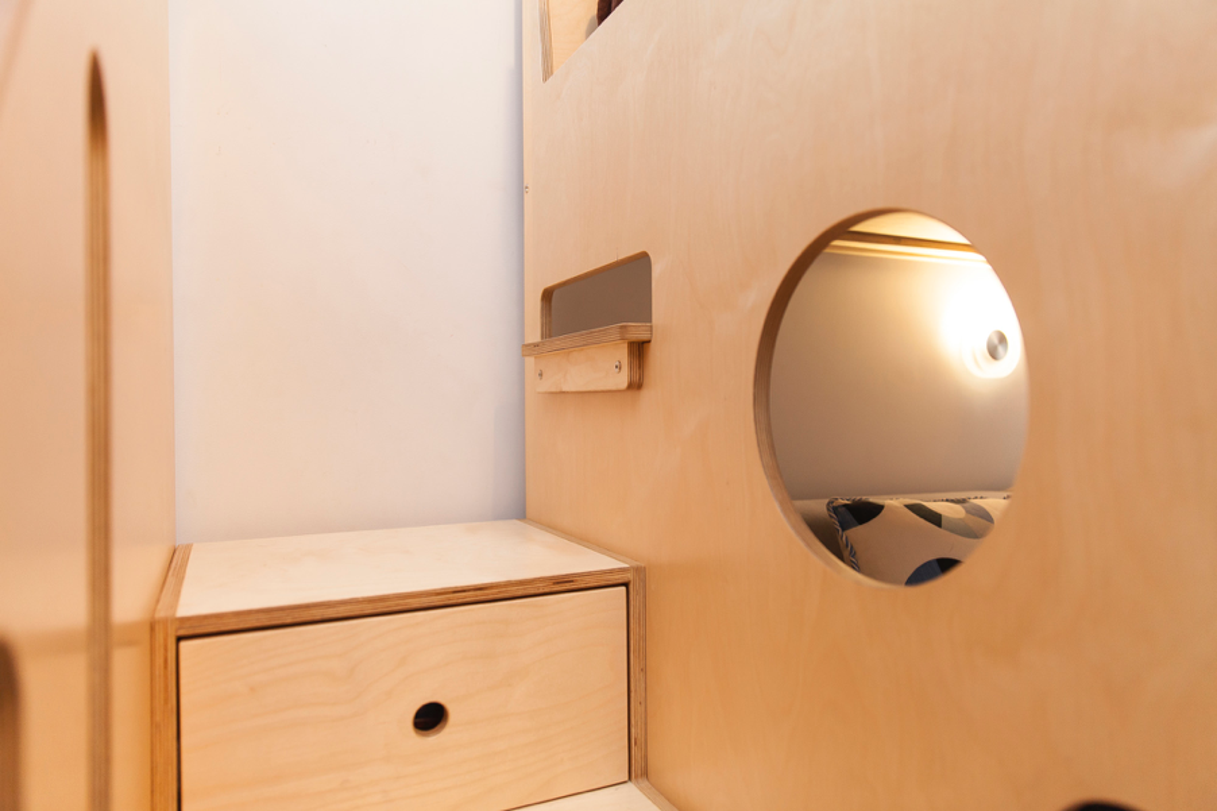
The actual distance between the plywood shelf at (590, 339) and the small wall shelf at (590, 359) is close to 4cm.
Seen from the camera, the plywood shelf at (590, 339) lies at a depth of 108cm.
